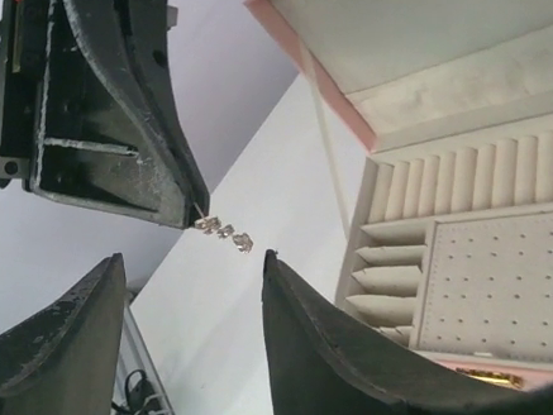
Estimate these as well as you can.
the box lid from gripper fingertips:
12.1 inches.
